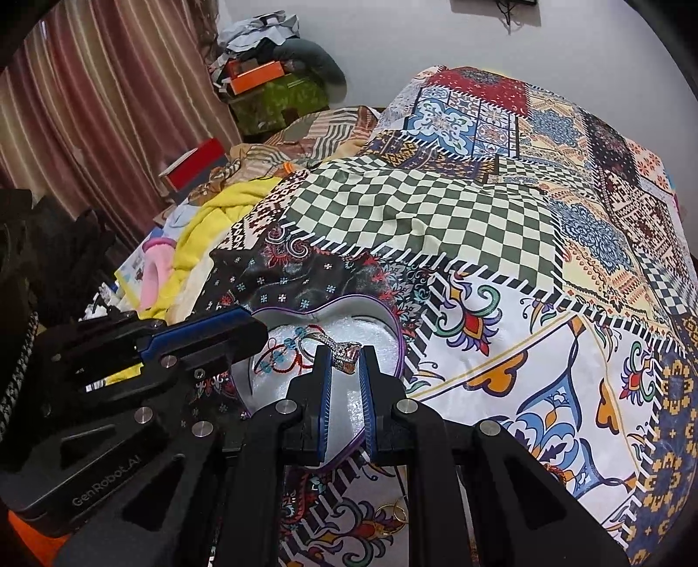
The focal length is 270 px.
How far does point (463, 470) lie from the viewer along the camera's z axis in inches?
2.45

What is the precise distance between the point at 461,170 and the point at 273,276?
1.000ft

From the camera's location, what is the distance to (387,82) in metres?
1.15

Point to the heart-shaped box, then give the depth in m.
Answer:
(384,323), 0.148 m

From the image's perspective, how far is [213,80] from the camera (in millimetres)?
1165

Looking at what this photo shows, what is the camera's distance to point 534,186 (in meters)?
0.25

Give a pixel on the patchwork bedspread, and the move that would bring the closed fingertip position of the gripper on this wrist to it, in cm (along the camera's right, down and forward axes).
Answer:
[545,371], offset (11.8, 1.1, -1.2)

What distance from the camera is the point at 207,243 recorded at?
1.232ft

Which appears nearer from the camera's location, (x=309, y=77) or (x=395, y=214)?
(x=395, y=214)

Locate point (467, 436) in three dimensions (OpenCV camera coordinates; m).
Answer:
(0.038, 0.044, 0.065)

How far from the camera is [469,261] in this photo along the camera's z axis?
161 mm

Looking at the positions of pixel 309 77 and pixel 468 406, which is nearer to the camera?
pixel 468 406

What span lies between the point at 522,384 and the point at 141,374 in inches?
7.24

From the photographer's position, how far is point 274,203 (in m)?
0.30

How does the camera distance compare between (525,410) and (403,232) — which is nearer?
(525,410)

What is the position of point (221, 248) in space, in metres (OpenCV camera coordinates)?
(-0.125, -0.042, 0.263)

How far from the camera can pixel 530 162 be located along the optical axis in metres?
0.34

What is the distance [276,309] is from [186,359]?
7.6 cm

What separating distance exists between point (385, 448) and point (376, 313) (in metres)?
0.09
